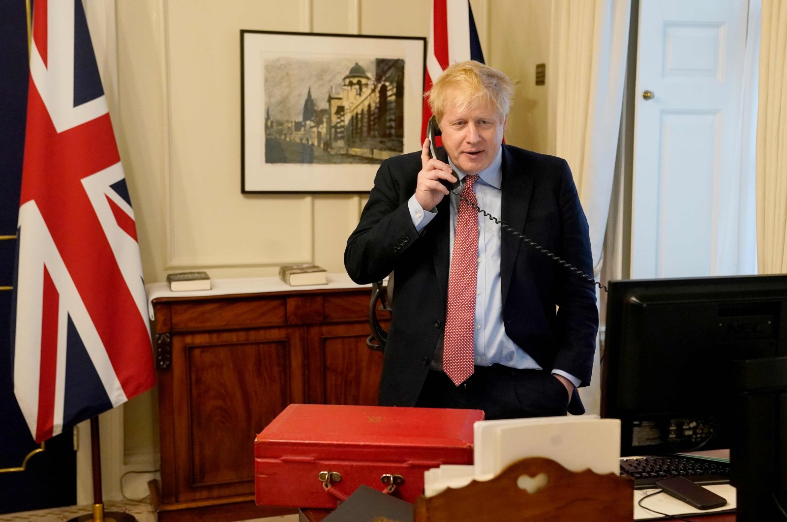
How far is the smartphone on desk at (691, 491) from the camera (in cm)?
159.8
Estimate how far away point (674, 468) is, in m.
1.746
